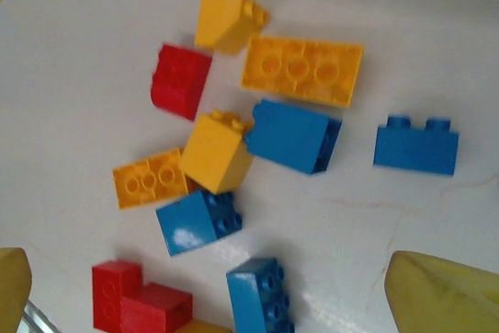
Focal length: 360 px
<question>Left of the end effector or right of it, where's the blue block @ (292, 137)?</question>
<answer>Right</answer>
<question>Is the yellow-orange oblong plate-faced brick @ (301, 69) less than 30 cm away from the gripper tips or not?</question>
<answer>Yes</answer>
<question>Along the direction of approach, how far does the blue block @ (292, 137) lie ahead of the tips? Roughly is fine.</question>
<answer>10 cm</answer>
